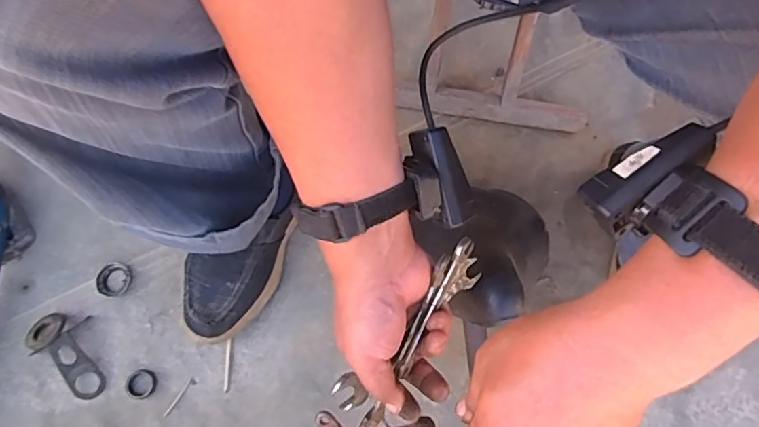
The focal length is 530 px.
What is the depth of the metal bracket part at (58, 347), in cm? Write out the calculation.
Opposite edges: (87, 315), (87, 400)
Actual span ~ 9.8 cm
Apparent span = 400 - 315 = 85 px
Depth = focal length * actual span / apparent span = 530 * 9.8 / 85 = 61.1 cm
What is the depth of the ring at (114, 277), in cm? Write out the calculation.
Opposite edges: (94, 279), (133, 279)
Actual span ~ 4.6 cm
Apparent span = 133 - 94 = 39 px
Depth = focal length * actual span / apparent span = 530 * 4.6 / 39 = 62.5 cm
